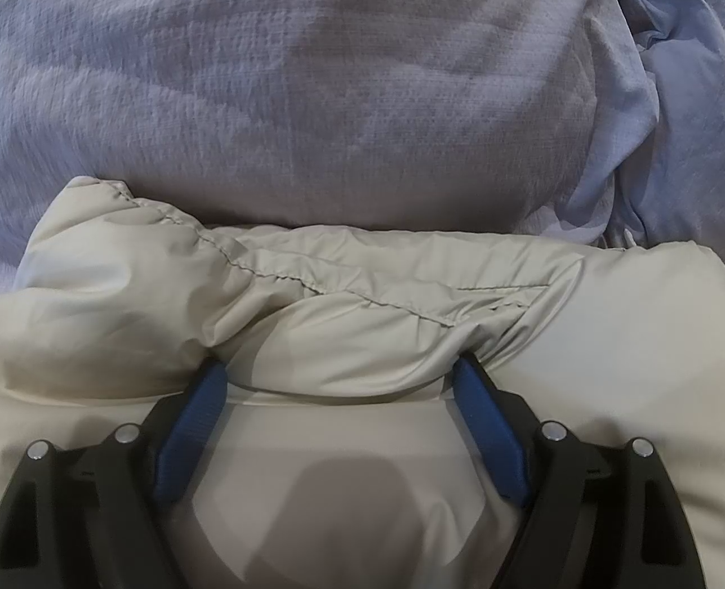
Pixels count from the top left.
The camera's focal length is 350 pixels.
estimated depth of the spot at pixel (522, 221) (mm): 165
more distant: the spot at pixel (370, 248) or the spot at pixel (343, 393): spot at pixel (370, 248)
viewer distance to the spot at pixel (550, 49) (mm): 101
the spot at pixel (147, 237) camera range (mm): 84
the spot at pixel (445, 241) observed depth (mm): 118
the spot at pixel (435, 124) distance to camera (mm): 109
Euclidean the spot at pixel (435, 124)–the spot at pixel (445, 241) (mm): 42
